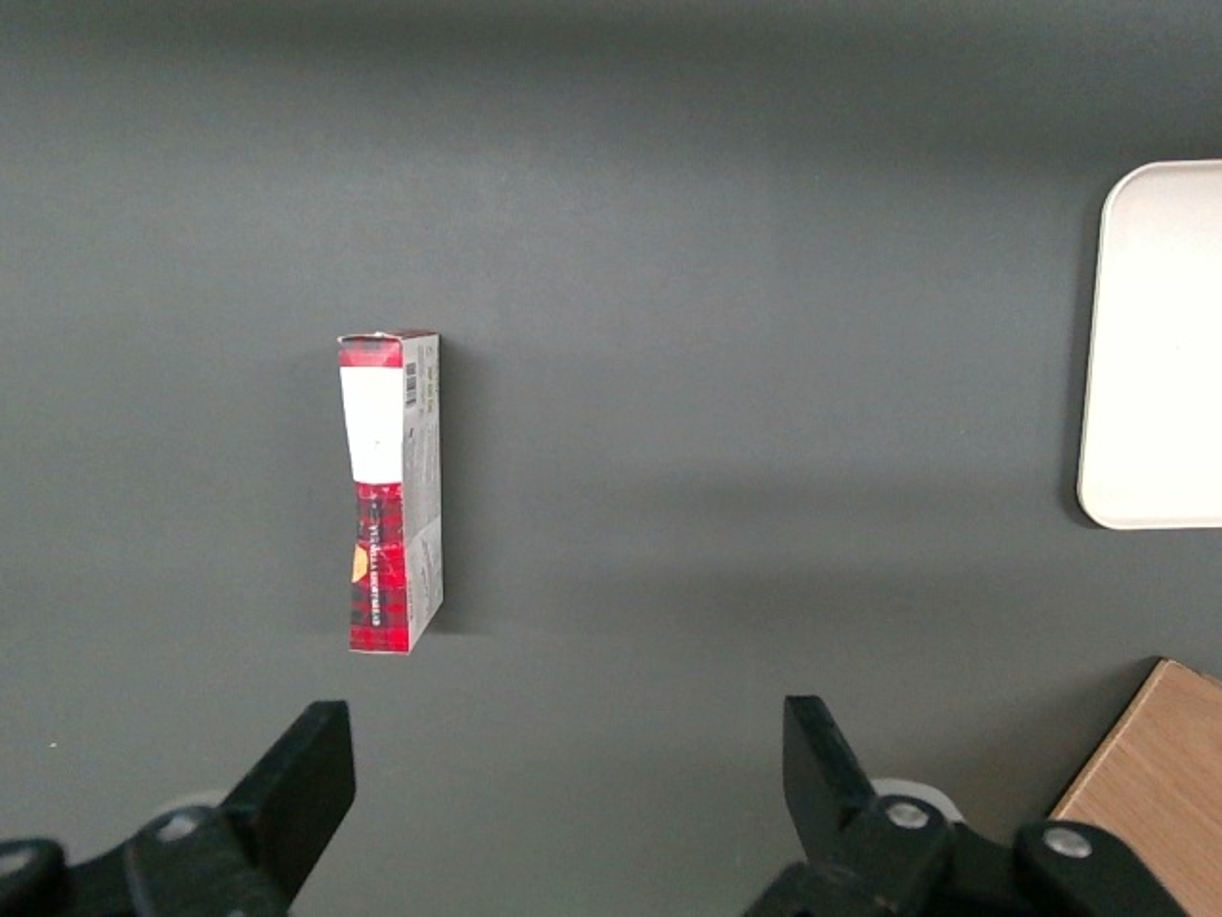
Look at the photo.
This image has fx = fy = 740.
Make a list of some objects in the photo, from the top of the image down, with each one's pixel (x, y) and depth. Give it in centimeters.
1. red and white box: [390, 381], 43.7 cm
2. white plastic tray: [1152, 457], 54.9 cm
3. brown wooden block: [1154, 782], 54.8 cm

